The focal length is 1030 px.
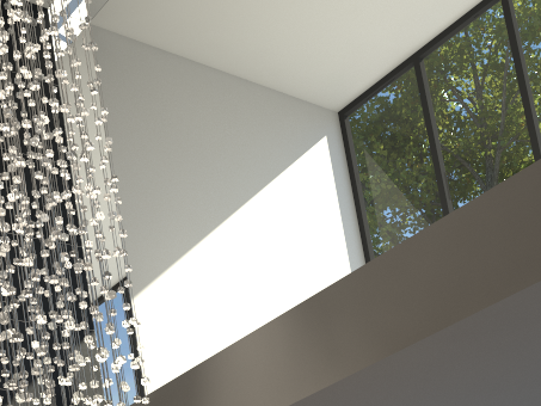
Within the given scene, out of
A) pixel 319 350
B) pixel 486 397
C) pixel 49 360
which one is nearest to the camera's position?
pixel 49 360

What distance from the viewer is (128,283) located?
525cm

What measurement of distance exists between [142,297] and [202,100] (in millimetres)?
1816

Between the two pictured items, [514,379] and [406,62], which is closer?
[514,379]

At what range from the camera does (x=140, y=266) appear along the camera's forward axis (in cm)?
715

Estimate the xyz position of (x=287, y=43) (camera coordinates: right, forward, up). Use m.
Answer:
(0.14, 8.36, 1.10)

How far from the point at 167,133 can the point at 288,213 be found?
1.10 m

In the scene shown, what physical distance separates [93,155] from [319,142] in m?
2.23

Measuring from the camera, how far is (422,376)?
5.46 meters

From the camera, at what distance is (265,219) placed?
26.7 feet

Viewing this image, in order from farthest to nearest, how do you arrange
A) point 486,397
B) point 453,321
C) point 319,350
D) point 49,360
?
point 486,397 → point 319,350 → point 453,321 → point 49,360

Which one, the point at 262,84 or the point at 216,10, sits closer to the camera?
the point at 216,10

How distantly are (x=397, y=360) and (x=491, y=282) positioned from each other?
73cm

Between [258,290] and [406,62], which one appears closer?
[258,290]

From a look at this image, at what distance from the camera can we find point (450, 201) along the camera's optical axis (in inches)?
319

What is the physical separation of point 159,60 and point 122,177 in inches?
43.6

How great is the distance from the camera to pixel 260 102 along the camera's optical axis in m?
8.68

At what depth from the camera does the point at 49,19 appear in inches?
301

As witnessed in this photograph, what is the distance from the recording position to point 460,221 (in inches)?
192

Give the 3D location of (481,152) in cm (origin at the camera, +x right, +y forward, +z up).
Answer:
(155, 796, 37)

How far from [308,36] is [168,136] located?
1313 mm

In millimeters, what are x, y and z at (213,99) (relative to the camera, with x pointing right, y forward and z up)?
(-410, 8335, 711)

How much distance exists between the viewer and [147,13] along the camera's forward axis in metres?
7.86
